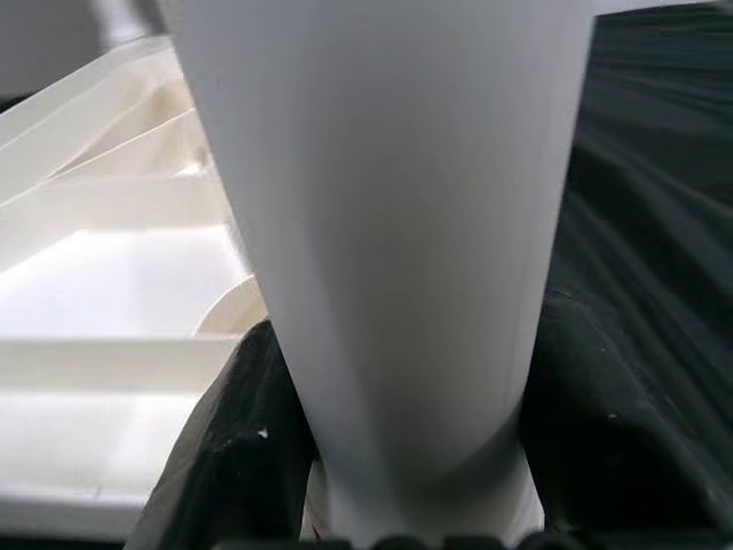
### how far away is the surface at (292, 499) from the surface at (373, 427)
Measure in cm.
1.6 cm.

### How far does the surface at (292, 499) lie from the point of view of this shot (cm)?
6.2 cm.

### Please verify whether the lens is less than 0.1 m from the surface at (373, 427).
Yes.

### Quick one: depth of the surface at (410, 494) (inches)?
2.6 in.

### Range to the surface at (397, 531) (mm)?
72 mm.

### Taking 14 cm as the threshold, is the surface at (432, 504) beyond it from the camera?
No.

